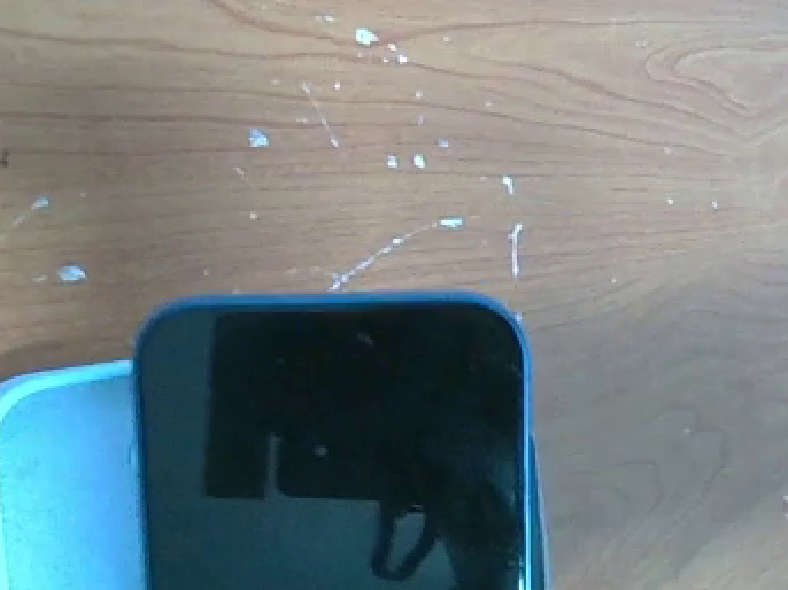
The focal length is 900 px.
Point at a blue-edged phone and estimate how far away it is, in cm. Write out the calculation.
Location: (336, 485)
Opposite edges: (148, 570), (529, 564)
Apparent span = √((529 − 148)² + (570 − 564)²) = 381 px
Physical span ≈ 6.8 cm
Depth = focal length × physical span / apparent span = 900 × 6.8 / 381 = 16.1 cm
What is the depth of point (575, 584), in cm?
34.3
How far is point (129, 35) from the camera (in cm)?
22.9
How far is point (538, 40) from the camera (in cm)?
34.3
